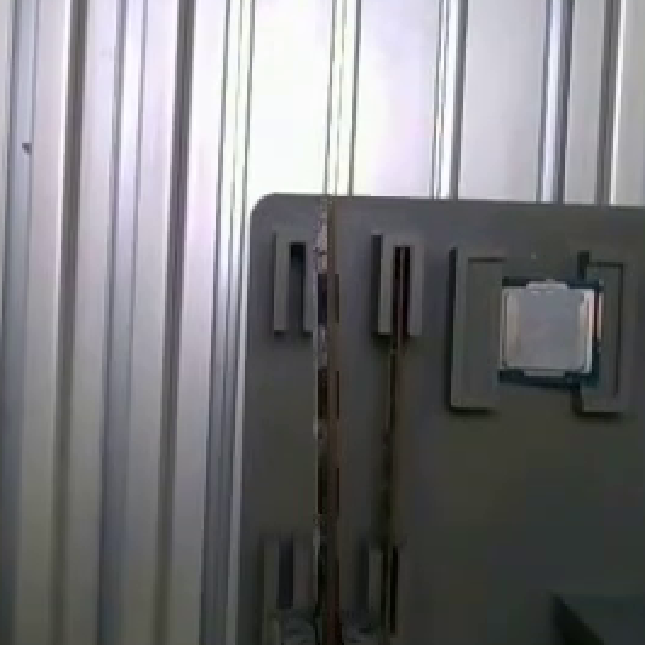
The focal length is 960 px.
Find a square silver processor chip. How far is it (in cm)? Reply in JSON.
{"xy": [549, 314], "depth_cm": 33.7}
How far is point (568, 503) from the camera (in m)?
0.349
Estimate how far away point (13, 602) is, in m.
0.356
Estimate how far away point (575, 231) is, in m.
0.344
